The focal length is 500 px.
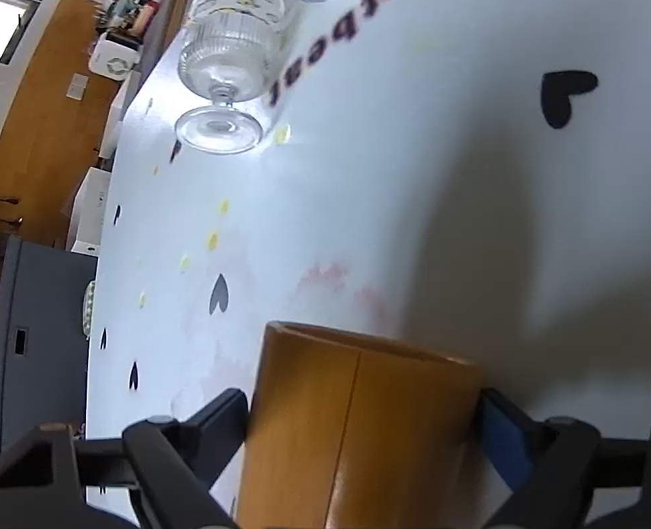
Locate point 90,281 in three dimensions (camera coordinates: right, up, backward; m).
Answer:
(-0.818, -0.054, -1.590)

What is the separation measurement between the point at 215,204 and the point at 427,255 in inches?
8.73

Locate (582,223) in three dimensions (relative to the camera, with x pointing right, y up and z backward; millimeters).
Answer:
(81, 13, -141)

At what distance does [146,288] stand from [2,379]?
1.187 m

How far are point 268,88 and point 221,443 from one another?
10.88 inches

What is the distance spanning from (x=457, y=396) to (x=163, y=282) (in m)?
0.368

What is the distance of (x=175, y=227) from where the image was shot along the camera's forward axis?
1.441 feet

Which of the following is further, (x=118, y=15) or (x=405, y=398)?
(x=118, y=15)

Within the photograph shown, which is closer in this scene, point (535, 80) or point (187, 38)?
point (535, 80)

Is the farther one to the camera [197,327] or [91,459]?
[197,327]

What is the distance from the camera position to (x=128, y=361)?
482 millimetres

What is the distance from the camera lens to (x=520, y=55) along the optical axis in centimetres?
17.3

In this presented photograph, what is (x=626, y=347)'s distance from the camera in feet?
0.399

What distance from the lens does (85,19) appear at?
7.640ft

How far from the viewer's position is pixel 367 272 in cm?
21.9

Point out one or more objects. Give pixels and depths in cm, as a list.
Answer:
- cup [361, 424]: 10.6 cm

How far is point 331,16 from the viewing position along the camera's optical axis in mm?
301

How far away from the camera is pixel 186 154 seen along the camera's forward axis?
46.0 centimetres
